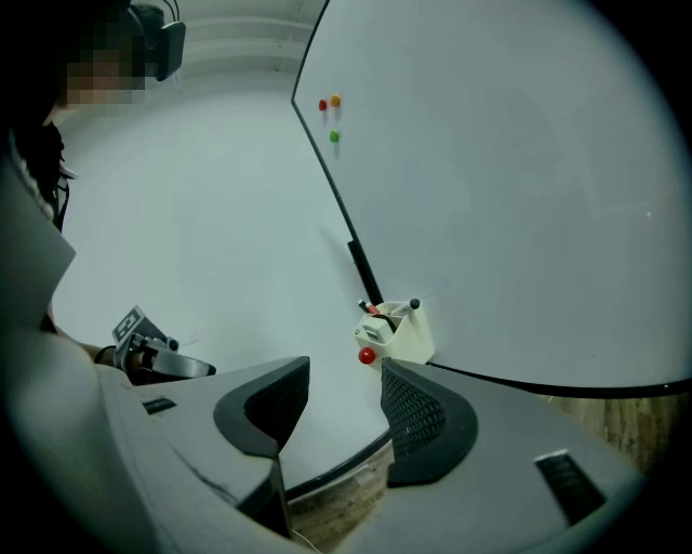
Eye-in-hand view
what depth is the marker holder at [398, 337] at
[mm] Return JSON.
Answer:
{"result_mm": 235}
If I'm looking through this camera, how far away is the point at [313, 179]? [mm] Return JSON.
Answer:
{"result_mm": 883}
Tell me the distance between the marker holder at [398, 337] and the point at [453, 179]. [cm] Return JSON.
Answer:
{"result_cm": 22.9}
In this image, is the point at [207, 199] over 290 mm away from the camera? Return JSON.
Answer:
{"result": true}
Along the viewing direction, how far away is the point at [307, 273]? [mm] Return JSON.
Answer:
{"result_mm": 779}
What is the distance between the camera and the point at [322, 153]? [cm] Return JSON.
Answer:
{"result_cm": 37.2}
